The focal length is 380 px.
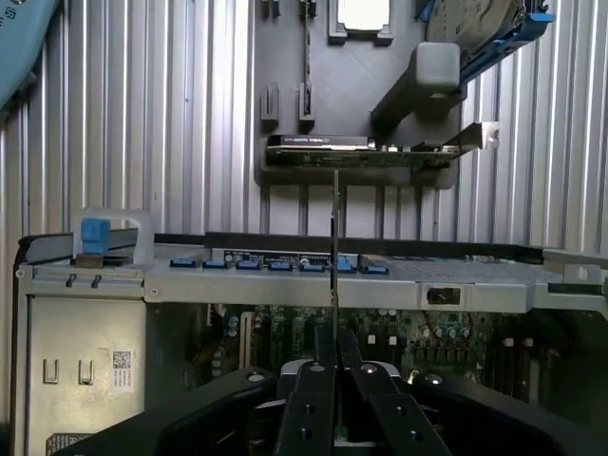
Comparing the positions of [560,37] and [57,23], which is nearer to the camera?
[57,23]

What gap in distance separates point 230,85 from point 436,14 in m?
0.208

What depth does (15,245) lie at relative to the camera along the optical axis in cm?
37.1

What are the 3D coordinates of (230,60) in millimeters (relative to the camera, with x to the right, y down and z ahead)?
(-73, -173, 374)

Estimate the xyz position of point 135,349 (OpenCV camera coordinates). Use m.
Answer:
(-0.097, 0.068, 0.216)

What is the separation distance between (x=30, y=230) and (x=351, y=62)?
0.363 metres

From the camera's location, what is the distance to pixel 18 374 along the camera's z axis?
0.211 meters

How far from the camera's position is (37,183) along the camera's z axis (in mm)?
369

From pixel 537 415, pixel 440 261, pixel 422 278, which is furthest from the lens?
pixel 440 261

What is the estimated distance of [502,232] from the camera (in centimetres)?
39.5

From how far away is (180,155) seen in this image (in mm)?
375

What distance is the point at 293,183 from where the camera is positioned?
0.379 meters

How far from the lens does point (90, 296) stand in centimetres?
21.1

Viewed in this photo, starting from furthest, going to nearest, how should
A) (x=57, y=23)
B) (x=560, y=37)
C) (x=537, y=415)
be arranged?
(x=560, y=37)
(x=57, y=23)
(x=537, y=415)

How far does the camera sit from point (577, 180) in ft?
1.298

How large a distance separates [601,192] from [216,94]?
0.420 meters

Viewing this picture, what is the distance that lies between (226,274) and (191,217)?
18.1 centimetres

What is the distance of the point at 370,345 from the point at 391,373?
26.9 centimetres

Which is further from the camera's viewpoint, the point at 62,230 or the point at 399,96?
the point at 62,230

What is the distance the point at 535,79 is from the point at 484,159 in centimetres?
10.2

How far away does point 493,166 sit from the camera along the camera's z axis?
0.392 m

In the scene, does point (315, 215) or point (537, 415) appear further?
point (315, 215)

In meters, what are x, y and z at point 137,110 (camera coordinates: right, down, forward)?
(-0.166, -0.122, 0.371)
